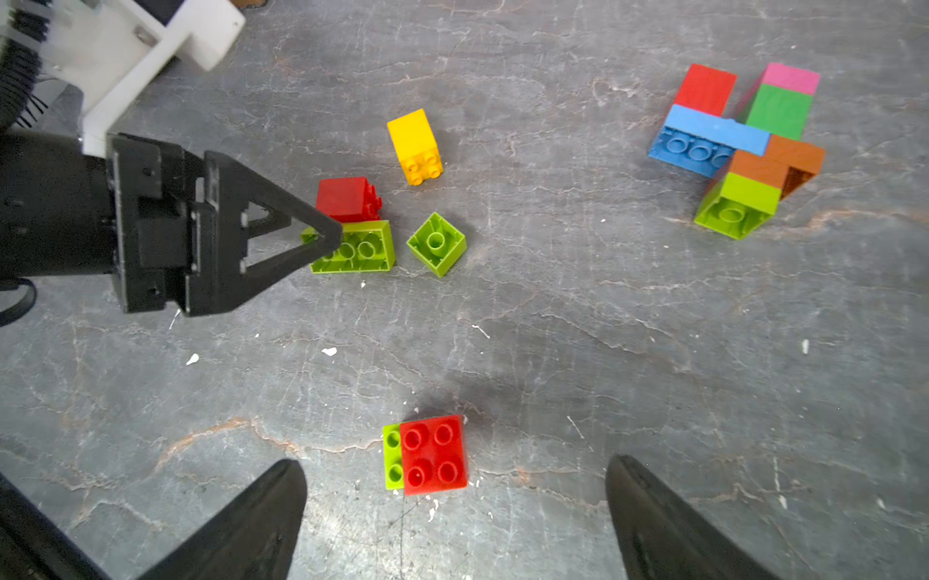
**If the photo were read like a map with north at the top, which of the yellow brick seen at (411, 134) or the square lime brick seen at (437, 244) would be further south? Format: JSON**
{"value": "the square lime brick"}

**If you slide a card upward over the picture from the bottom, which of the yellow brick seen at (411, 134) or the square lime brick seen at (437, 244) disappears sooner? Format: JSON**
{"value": "the square lime brick"}

